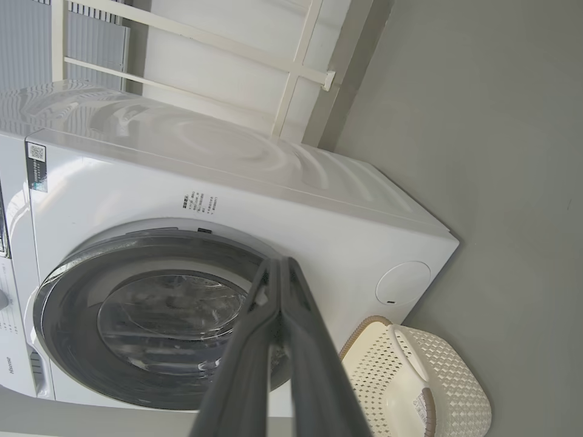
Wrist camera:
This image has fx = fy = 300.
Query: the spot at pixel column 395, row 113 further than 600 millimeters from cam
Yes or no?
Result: Yes.
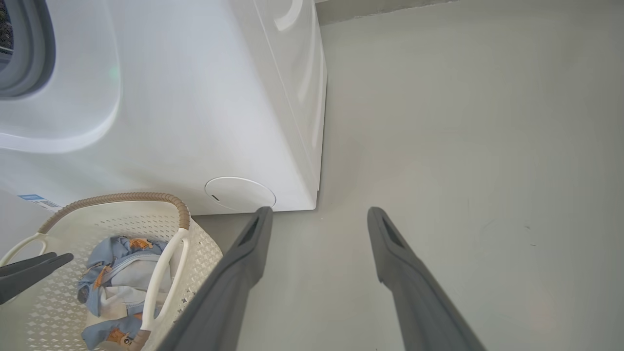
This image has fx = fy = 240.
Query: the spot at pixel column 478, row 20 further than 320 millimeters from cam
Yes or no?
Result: Yes.
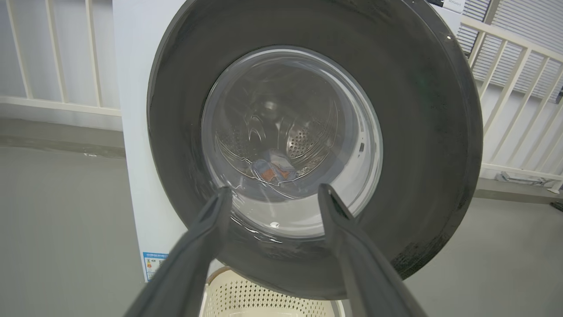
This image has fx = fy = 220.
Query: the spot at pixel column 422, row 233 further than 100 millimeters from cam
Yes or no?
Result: Yes.
